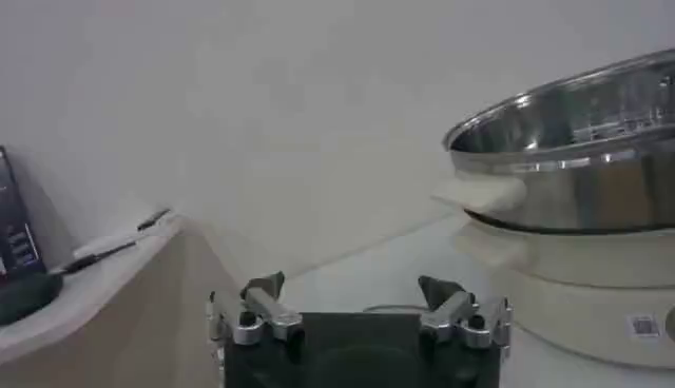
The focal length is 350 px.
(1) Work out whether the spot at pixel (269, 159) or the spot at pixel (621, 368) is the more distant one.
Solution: the spot at pixel (269, 159)
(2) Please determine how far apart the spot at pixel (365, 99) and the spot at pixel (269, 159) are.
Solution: 0.217 m
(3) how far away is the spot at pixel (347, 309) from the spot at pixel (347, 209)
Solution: 0.217 m
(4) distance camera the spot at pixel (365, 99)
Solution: 0.654 m
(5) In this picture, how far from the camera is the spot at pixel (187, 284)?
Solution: 0.743 m
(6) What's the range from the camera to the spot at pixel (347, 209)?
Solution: 0.714 m
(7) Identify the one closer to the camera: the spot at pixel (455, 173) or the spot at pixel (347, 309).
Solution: the spot at pixel (455, 173)
